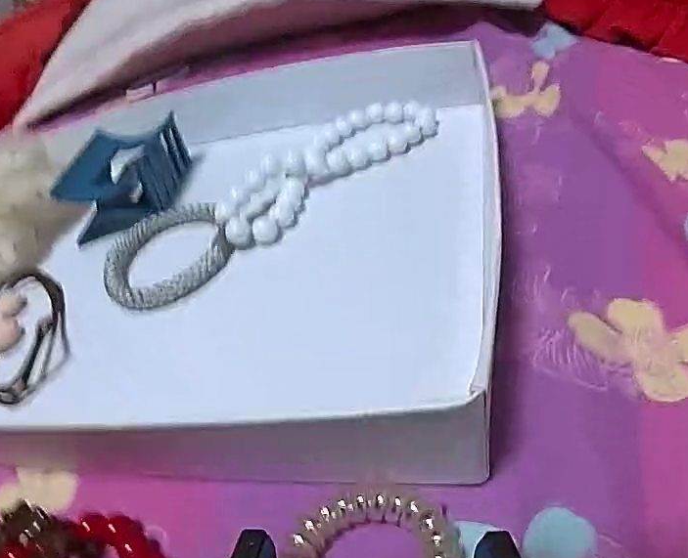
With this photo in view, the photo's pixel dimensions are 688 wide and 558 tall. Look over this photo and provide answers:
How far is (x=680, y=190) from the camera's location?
7.91 inches

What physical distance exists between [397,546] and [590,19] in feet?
1.119

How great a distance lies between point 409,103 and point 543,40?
0.109 meters

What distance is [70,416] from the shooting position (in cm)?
18.5

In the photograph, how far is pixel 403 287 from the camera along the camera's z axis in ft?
0.628

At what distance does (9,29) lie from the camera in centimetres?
53.6

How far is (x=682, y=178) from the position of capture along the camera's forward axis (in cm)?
20.6

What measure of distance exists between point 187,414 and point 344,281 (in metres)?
0.067

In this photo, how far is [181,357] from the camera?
0.192 meters

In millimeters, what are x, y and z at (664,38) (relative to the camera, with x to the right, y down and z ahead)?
(183, -151, 302)

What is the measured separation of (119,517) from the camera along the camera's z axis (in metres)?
0.143

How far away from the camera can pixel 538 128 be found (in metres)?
0.252

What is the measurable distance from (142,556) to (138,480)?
31 mm

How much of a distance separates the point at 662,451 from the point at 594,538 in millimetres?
30

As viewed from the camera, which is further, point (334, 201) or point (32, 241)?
point (32, 241)

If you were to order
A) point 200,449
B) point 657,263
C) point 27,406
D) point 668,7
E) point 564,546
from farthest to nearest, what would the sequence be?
point 668,7 → point 27,406 → point 657,263 → point 200,449 → point 564,546

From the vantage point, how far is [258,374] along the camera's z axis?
0.178 metres

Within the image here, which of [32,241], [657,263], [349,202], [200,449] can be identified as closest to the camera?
[200,449]

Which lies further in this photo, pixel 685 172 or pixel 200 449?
pixel 685 172

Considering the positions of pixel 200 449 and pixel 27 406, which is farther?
pixel 27 406

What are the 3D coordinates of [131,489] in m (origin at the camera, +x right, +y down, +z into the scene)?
(-0.061, 0.058, 0.157)

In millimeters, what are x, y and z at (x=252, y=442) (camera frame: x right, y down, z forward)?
(-21, 36, 132)

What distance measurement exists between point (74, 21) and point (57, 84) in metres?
0.088
